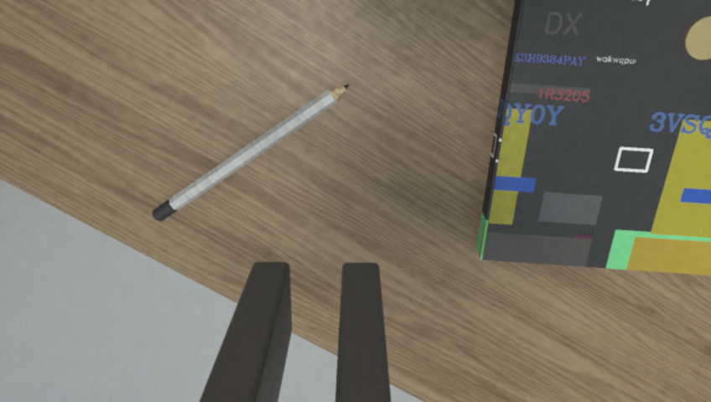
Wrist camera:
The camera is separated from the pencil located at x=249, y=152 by 268 millimetres.
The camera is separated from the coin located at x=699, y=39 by 232 millimetres.
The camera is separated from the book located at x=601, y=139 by 252 millimetres.
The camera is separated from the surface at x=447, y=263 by 294 millimetres.
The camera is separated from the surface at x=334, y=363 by 1351 millimetres.
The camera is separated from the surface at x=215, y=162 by 278 millimetres.
